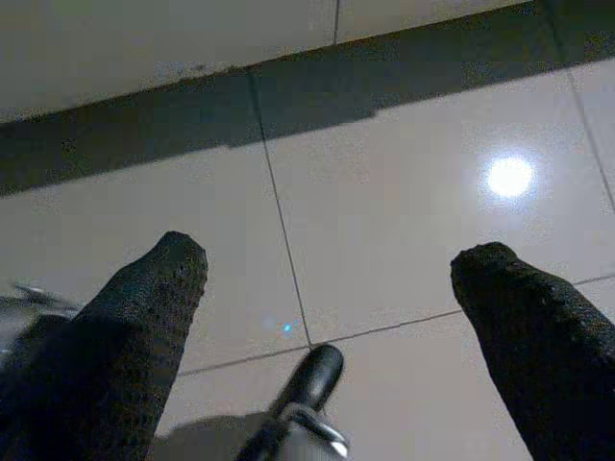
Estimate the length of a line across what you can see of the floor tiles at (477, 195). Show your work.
Physical size ≈ 56.7 cm
Edges: (289, 240), (598, 167)
Apparent size = √((598 - 289)² + (240 - 167)²) = 318 px
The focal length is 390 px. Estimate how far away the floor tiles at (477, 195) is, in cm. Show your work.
Depth = focal length × physical size / apparent size = 390 × 56.7 / 318 = 69.5 cm
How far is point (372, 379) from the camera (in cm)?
62.0
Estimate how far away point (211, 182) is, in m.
0.688
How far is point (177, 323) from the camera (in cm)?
8.3
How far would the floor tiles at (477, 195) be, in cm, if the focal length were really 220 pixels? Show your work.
Depth = focal length × physical size / apparent size = 220 × 56.7 / 318 = 39.2 cm
